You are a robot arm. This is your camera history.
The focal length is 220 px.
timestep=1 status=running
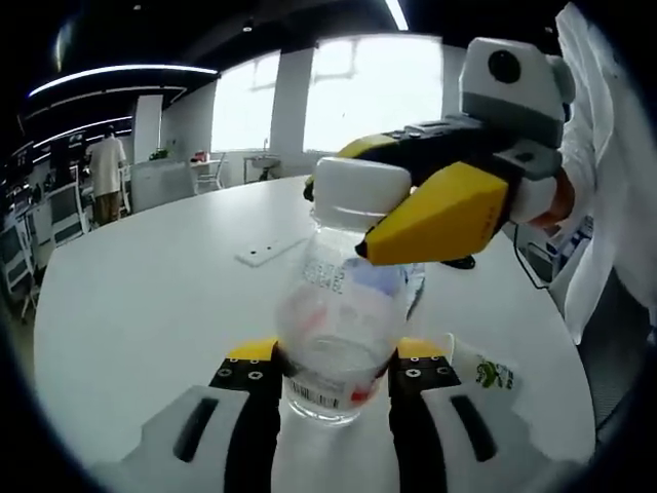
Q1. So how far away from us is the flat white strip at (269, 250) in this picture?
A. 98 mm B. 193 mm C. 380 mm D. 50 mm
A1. C

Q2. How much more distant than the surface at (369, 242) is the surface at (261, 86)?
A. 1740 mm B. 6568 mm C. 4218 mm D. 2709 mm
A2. D

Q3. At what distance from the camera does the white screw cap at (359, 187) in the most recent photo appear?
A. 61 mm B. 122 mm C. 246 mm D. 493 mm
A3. A

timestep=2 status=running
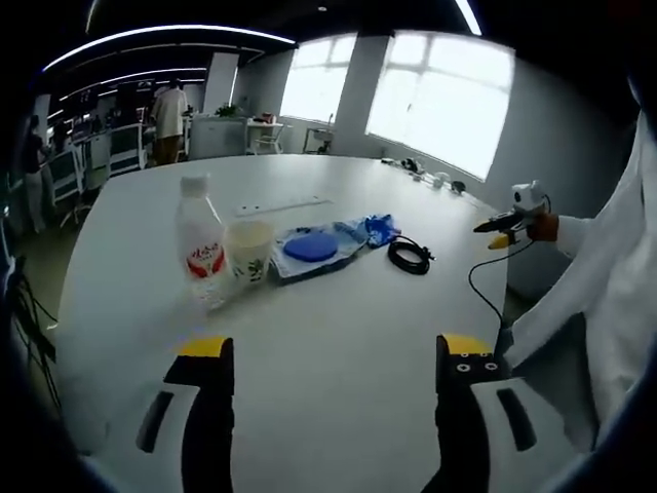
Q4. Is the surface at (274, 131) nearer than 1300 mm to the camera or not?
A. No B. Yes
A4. A

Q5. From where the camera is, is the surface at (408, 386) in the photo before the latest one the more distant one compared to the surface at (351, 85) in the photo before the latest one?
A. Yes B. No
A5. B

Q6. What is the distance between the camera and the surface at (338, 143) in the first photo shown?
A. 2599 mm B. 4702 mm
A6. A

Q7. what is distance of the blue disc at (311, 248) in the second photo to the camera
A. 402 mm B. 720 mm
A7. A

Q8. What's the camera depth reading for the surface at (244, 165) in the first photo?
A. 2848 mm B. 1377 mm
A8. A

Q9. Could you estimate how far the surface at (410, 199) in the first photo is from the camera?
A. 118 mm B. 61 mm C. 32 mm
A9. B

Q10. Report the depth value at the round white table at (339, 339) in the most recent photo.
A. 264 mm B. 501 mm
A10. A

